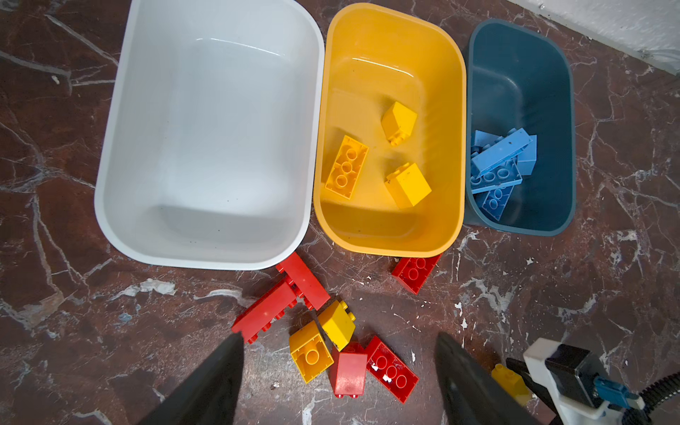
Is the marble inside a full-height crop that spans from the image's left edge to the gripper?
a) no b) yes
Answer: b
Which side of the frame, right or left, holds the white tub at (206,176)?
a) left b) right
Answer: a
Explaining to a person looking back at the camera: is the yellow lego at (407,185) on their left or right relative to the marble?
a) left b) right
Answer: a
